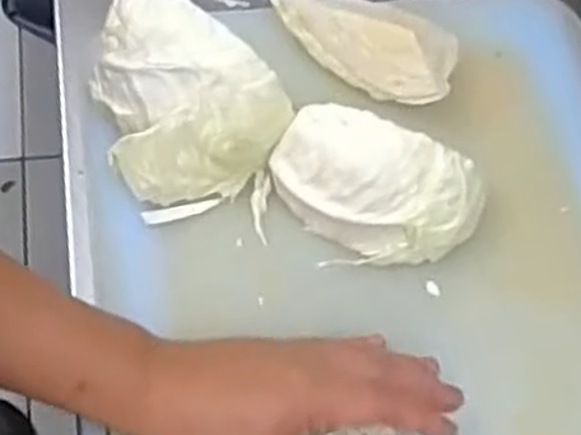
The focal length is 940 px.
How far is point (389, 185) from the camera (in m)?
0.516
